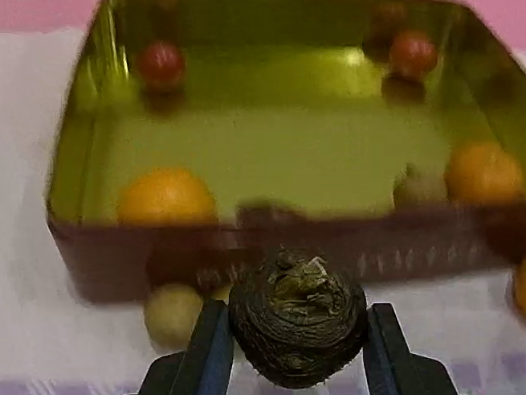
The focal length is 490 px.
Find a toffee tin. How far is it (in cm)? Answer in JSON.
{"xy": [503, 258], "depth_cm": 21.2}
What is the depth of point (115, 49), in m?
0.282
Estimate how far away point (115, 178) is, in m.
0.232
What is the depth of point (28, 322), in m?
0.176
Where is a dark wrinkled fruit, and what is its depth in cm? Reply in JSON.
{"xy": [298, 331], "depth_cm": 10.7}
